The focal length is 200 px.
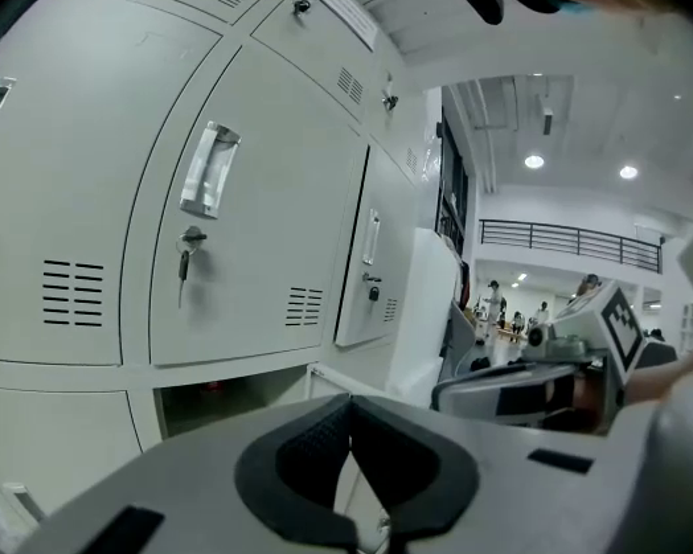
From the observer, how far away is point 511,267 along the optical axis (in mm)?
5261

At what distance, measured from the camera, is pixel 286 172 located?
0.857ft

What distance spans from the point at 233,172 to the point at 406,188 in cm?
46.6

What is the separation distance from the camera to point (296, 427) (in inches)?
2.48

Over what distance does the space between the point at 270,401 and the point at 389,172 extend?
2.136ft

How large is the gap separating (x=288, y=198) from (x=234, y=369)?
9.64 inches

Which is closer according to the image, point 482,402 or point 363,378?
point 482,402

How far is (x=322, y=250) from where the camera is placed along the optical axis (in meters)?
0.330

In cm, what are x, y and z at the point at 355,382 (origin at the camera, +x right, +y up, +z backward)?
(1.4, -17.2, -29.6)

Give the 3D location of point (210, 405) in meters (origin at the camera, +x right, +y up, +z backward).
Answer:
(-0.338, -0.310, -0.378)

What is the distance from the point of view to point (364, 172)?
15.61 inches

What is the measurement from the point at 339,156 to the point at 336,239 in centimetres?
15.2

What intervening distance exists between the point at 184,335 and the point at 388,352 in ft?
1.724

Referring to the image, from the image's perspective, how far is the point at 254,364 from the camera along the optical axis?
24.9 centimetres

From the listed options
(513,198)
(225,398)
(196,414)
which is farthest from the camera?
(513,198)

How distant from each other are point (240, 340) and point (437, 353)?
939 millimetres

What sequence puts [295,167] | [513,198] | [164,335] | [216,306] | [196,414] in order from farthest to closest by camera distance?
[513,198] > [196,414] > [295,167] > [216,306] > [164,335]

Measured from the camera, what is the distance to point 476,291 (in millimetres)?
5739

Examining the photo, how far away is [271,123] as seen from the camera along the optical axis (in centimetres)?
23.3

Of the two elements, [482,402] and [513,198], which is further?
[513,198]

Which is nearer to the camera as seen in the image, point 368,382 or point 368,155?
point 368,155

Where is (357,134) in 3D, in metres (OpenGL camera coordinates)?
(0.022, 0.292, -0.366)

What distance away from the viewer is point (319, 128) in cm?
29.4
